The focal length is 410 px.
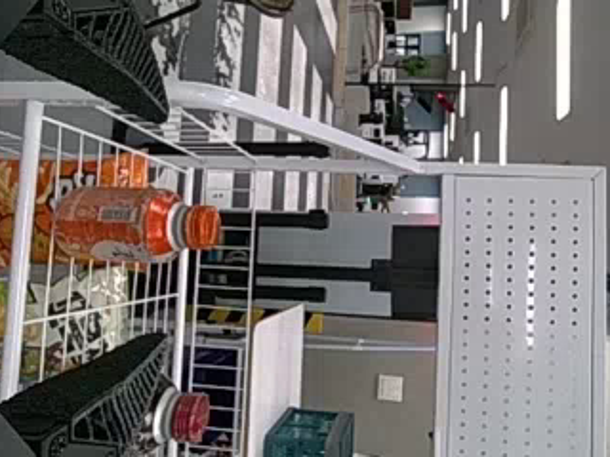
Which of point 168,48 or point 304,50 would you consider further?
point 304,50

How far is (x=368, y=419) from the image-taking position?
207.5cm

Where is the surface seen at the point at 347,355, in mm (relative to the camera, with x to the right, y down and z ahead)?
(225, 654, 2123)

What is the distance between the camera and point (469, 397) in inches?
19.09

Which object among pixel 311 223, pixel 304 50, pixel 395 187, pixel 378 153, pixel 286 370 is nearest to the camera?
pixel 378 153

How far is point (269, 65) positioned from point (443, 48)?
196.99 inches

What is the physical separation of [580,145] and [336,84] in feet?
12.239

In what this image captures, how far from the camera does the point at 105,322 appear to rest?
56.5cm

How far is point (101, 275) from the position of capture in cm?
57.1

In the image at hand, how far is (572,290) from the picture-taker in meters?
0.467

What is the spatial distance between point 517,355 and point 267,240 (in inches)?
71.34

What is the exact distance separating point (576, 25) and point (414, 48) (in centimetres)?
419.8

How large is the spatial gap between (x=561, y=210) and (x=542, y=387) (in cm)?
21.3

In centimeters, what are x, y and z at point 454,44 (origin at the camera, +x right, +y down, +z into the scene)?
(265.0, -325.7, 709.1)

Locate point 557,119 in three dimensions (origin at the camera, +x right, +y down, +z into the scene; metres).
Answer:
(2.351, -1.022, 3.666)

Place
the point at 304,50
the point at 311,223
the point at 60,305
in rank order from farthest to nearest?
the point at 304,50, the point at 311,223, the point at 60,305

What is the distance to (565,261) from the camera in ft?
1.543

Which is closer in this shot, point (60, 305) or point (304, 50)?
point (60, 305)

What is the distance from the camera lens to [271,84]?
3.577m

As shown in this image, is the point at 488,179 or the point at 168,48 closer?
the point at 488,179

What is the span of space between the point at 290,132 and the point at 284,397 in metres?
1.311

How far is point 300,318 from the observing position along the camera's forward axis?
5.549ft

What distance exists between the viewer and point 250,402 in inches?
45.14
